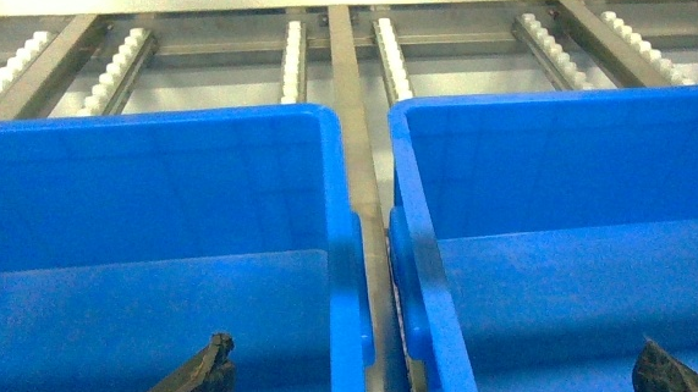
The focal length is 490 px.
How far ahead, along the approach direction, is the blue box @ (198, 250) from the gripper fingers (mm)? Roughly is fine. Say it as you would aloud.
Three hundred forty millimetres.
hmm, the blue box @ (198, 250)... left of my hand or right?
Left.
